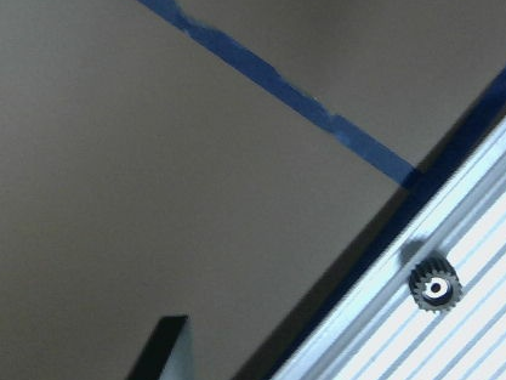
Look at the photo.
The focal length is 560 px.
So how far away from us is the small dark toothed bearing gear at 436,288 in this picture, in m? Approximately 0.242 metres.
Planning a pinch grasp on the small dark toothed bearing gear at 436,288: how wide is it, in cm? It's about 2.0 centimetres across.
